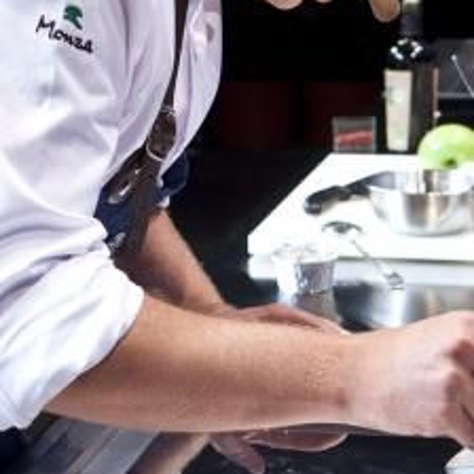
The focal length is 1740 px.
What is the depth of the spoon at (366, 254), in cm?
232.0
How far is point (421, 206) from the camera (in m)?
2.297
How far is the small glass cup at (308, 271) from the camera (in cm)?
209.6
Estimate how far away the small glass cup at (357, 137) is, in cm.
293.9
